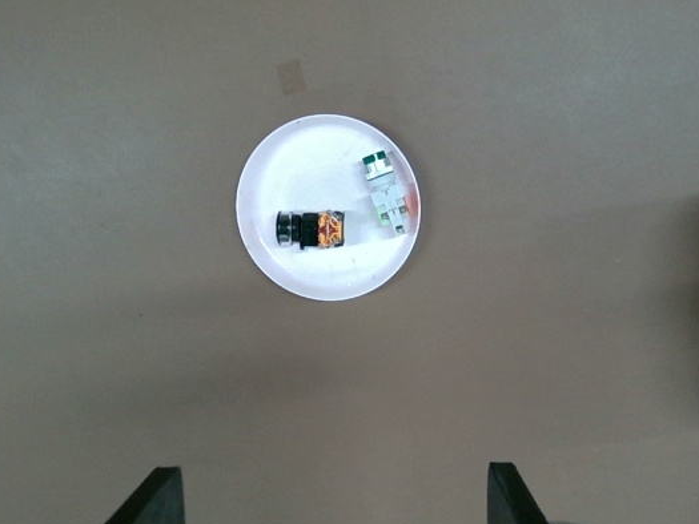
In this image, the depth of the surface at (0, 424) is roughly 60.6cm.
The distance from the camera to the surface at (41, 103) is 54.1cm.
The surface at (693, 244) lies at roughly 50.9cm from the camera.
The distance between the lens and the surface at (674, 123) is 49.2cm.
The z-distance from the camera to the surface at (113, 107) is 53.5cm.
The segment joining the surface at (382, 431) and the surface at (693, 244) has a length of 38.1cm.
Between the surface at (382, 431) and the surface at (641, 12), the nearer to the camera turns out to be the surface at (641, 12).
